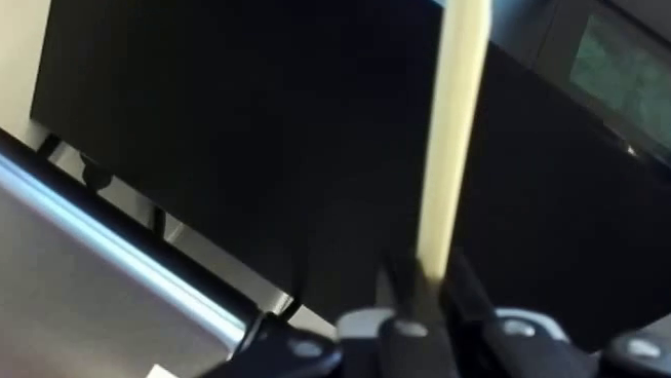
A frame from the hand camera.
Question: What's the distance between the spot at pixel 192,74 and the spot at pixel 478,115 in cm? A rough figure will do. Spell it out.
Answer: Fourteen centimetres.

Question: Tell which is farther away: the spot at pixel 568,41 or the spot at pixel 88,108.
Answer: The spot at pixel 88,108.

Question: What is the distance between the camera and the spot at pixel 192,74 in cm? A rough figure will do. Spell it out.
Answer: Thirty-six centimetres.

Question: Is the spot at pixel 3,141 or the spot at pixel 658,314 the nearer one?
Answer: The spot at pixel 3,141.

Question: the camera and the spot at pixel 140,58 more than 60 centimetres apart? Reply YES or NO.
Answer: NO.

Question: Checking: how far is the spot at pixel 568,41 from the spot at pixel 658,314 in cm? A rough figure will do. Spell it out.
Answer: Fourteen centimetres.

Question: How far is the spot at pixel 478,115 from where the picture was taken in cm? A rough figure will do. Spell it out.
Answer: Thirty-two centimetres.

